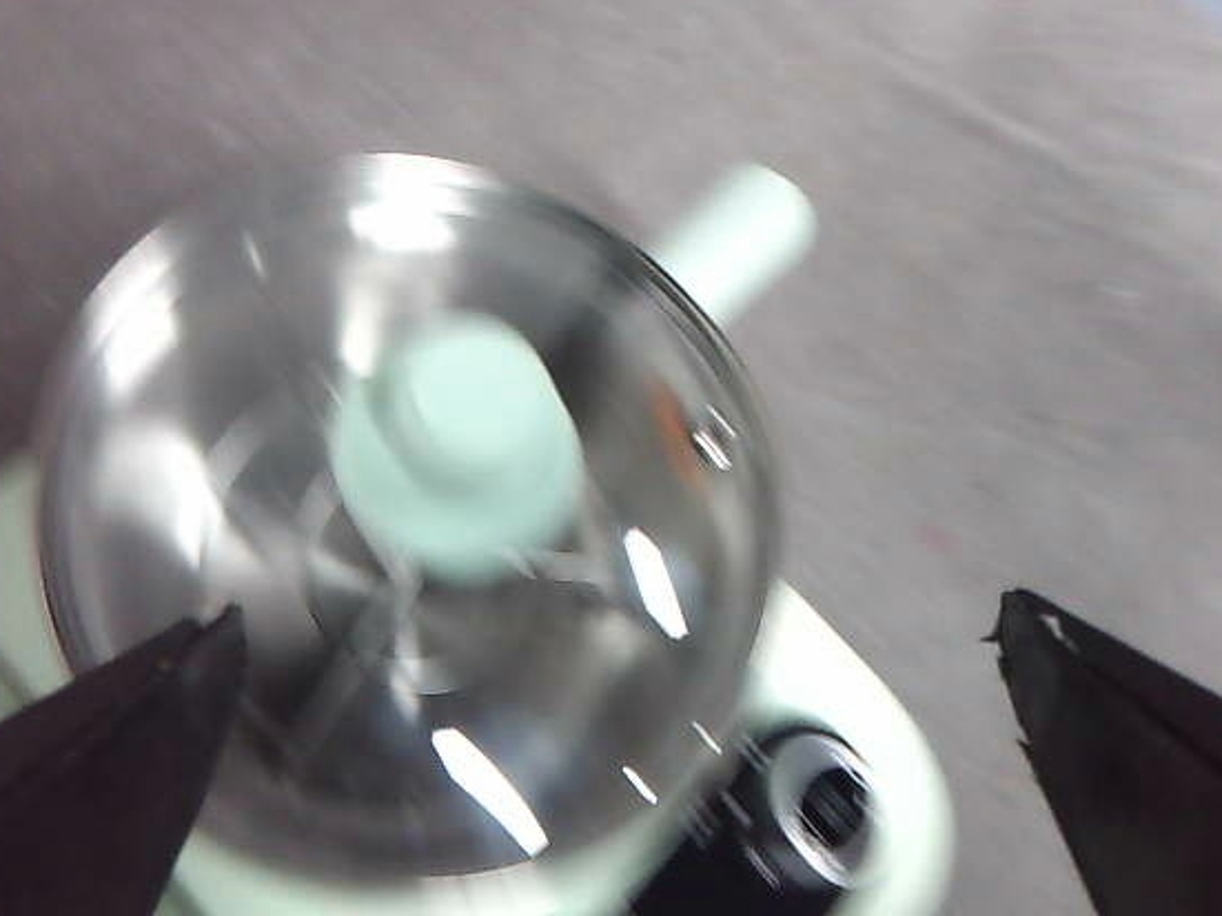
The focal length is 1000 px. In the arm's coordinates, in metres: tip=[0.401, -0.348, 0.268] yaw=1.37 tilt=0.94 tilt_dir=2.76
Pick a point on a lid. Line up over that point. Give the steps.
Lid: at (382, 404)
Going straight down, the gripper lands at: (514, 787)
Gap right in the picture ≈ -0.035 m
Gap up in the picture ≈ 0.056 m
Picture right, in the arm's axes = (cos(yaw), sin(yaw)) = (cos(1.37), sin(1.37)) = (0.199, 0.980)
Picture up, in the arm's axes = (-sin(yaw), cos(yaw)) = (-0.980, 0.199)
Move = gap right × picture right + gap up × picture up = -0.035 × (0.199, 0.980) + 0.056 × (-0.980, 0.199) = (-0.062, -0.023) m
New position = tip + move = (0.401, -0.348) + (-0.062, -0.023) = (0.339, -0.371) m
Length of the move = √((-0.062)² + (-0.023)²) = 0.066 m
Lined up before moving (within 0.02 m)? 0.066 ≥ 0.02, so no
